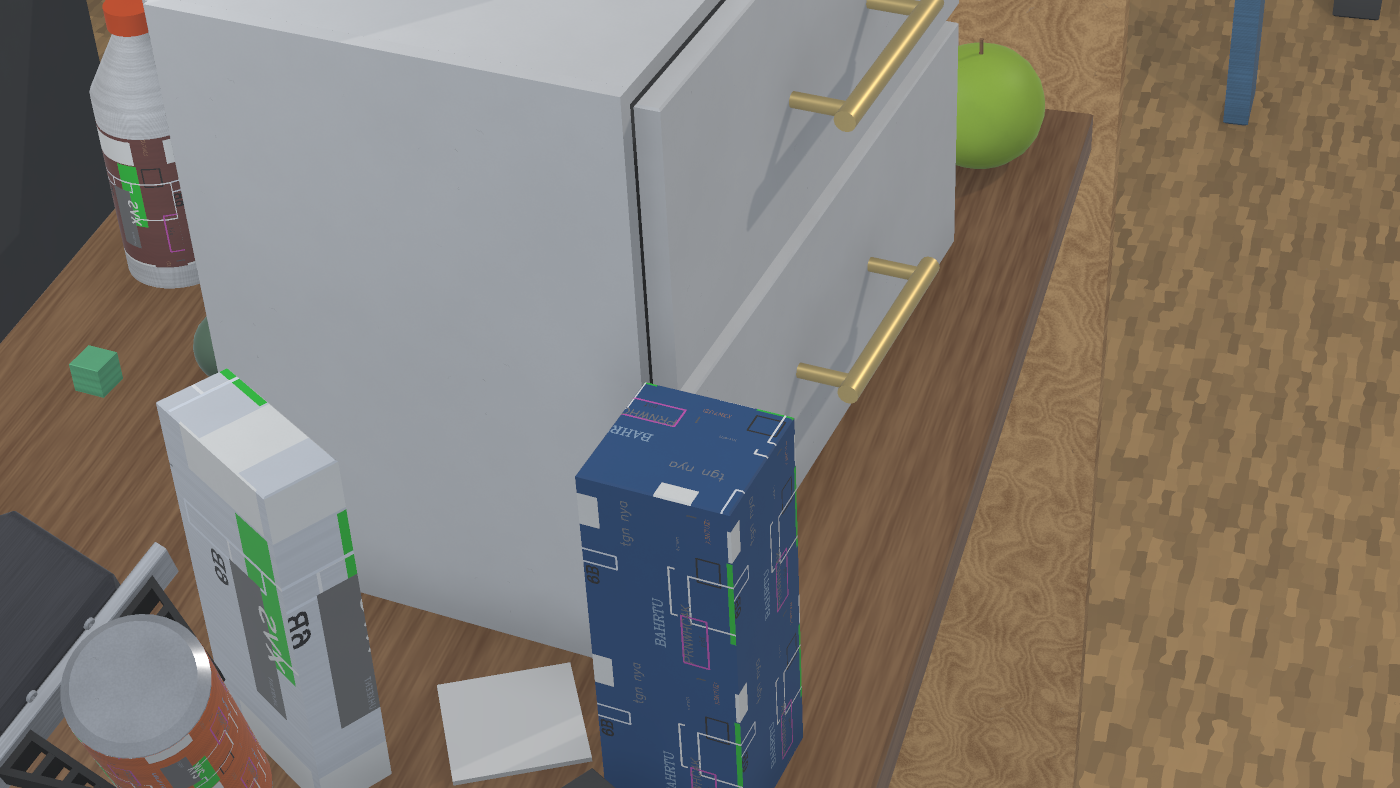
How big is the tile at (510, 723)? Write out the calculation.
Real size ≈ 6.4 cm
Endpoints: (445, 735), (581, 712)
Apparent size = √((581 - 445)² + (735 - 712)²) = 138 px
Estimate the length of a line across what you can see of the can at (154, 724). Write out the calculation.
Real size ≈ 5.1 cm
Endpoints: (94, 759), (224, 684)
Apparent size = √((224 - 94)² + (759 - 684)²) = 150 px
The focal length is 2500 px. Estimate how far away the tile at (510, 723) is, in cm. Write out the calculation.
Depth = focal length · real size / apparent size = 2500 · 6.4 / 138 = 115.9 cm
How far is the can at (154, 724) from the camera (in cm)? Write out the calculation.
Depth = focal length · real size / apparent size = 2500 · 5.1 / 150 = 85.0 cm
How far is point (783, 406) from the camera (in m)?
1.246
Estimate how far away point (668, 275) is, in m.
1.069
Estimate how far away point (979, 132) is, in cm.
150.2
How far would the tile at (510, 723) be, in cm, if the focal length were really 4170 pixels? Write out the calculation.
Depth = focal length · real size / apparent size = 4170 · 6.4 / 138 = 193.4 cm
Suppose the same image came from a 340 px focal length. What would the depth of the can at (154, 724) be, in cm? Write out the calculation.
Depth = focal length · real size / apparent size = 340 · 5.1 / 150 = 11.6 cm
